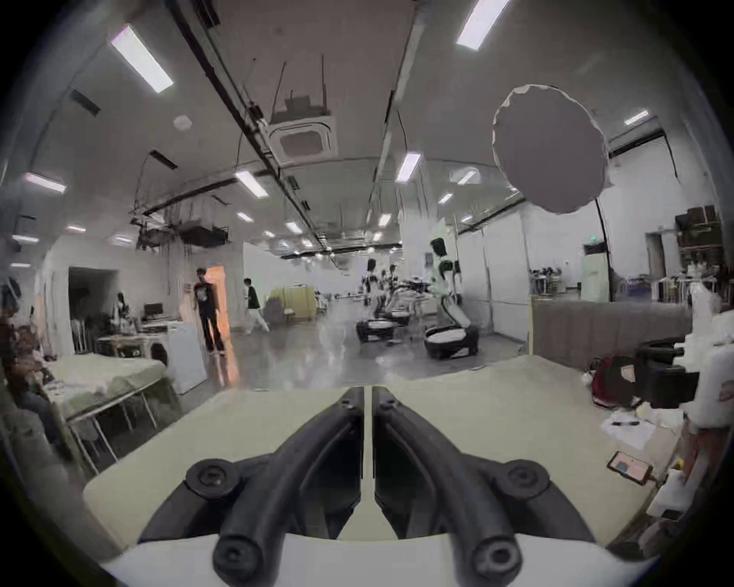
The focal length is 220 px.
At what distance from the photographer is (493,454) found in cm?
45.7

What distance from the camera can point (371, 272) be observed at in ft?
13.24

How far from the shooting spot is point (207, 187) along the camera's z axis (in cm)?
362.4

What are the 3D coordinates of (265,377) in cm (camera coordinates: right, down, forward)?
(-139.1, 113.3, 261.2)

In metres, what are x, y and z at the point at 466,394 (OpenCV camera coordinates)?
(0.456, 0.462, 0.862)

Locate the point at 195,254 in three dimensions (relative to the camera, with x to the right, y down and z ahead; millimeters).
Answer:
(-6196, -1427, 6164)

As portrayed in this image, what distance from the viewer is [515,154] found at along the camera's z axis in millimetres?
1033

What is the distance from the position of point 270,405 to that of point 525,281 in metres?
3.02

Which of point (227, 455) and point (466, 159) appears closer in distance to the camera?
point (227, 455)

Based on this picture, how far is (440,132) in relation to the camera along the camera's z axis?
4.70 metres

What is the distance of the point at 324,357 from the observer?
11.151 feet

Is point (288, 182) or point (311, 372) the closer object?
point (311, 372)

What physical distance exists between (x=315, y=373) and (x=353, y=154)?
605.4 cm

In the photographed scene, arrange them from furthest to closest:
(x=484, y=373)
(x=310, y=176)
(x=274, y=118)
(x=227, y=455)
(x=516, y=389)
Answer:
(x=310, y=176) > (x=274, y=118) > (x=484, y=373) > (x=516, y=389) > (x=227, y=455)

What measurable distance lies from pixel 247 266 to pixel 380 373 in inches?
241.33

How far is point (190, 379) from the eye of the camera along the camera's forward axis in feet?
6.40

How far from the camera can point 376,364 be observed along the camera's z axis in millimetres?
2800

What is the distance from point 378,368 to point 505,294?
2.16m

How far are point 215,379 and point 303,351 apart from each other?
1.73m

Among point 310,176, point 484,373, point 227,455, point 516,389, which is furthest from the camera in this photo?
point 310,176

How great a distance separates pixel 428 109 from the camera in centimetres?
382.3

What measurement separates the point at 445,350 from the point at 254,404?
2237 millimetres

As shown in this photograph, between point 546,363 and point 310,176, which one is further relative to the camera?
point 310,176
